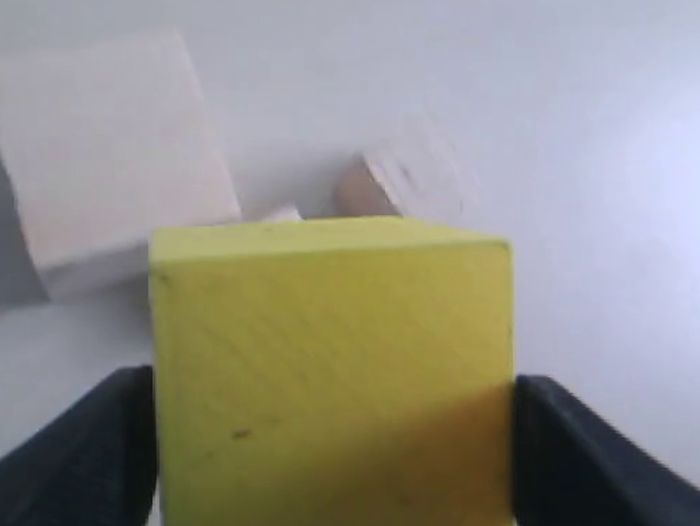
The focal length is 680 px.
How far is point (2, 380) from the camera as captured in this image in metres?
0.31

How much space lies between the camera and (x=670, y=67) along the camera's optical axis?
1.558 ft

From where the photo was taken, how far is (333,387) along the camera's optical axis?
10.9 centimetres

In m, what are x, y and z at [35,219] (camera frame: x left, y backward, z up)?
(0.116, -0.249, 0.016)

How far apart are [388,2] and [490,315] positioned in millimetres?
342

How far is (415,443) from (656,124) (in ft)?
1.36

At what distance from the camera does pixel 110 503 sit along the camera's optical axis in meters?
0.10

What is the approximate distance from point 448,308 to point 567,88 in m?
0.37

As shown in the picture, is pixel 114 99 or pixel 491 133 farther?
pixel 491 133

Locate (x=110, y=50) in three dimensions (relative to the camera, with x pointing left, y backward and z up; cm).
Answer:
(9.5, -26.8, 8.4)

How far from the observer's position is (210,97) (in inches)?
14.45

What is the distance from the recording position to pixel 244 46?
1.242 ft

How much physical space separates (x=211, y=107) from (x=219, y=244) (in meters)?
0.27

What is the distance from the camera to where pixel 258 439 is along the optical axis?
106 millimetres

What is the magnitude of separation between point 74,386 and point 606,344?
0.30 m

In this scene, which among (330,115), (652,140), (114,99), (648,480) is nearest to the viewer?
(648,480)

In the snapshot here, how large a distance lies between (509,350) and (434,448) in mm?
21

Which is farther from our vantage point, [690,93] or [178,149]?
[690,93]

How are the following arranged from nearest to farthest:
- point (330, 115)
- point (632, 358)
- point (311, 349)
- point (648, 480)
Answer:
point (648, 480), point (311, 349), point (330, 115), point (632, 358)

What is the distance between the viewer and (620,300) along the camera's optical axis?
42.4 cm

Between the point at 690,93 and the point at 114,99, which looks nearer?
the point at 114,99

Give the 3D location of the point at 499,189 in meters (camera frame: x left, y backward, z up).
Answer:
(-0.090, -0.413, 0.044)

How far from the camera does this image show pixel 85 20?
35.3cm
